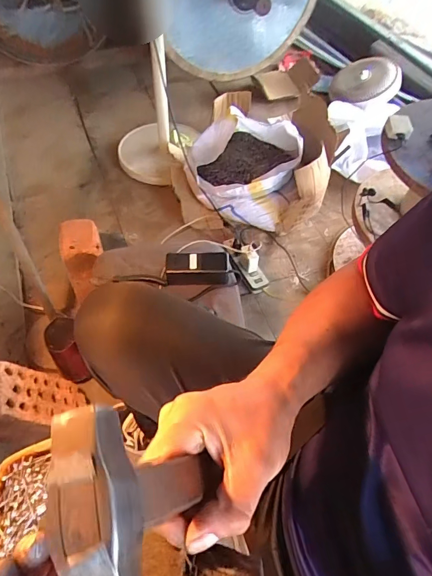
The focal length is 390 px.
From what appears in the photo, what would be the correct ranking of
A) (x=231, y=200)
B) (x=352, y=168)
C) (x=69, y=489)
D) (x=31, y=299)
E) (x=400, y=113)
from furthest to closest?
(x=352, y=168)
(x=231, y=200)
(x=31, y=299)
(x=400, y=113)
(x=69, y=489)

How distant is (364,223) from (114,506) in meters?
0.92

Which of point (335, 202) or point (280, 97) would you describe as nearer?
point (335, 202)

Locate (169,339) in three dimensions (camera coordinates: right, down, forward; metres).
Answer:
(-0.055, 0.061, 0.468)

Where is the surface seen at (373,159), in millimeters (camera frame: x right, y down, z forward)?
(555, -455, 1388)

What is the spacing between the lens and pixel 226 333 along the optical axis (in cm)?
49.3

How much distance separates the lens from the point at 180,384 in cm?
45.5

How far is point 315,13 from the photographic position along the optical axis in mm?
1566

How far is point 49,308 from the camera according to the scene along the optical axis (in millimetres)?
859

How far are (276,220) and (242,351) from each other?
785 millimetres

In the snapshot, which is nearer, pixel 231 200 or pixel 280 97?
pixel 231 200

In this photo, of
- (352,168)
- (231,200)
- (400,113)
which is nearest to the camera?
(400,113)

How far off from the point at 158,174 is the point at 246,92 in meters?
0.49

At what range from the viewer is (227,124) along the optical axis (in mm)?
1228

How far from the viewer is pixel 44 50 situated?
1604 mm

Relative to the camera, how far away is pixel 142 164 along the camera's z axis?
1.34 m

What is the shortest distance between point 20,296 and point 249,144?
830 millimetres

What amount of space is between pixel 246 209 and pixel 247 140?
0.25m

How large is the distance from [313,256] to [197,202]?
0.41 m

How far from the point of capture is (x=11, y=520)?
39.8 centimetres

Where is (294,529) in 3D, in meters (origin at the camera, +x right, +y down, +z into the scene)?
(0.080, 0.246, 0.402)

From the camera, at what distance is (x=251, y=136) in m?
1.26

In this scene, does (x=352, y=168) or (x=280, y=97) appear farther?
(x=280, y=97)
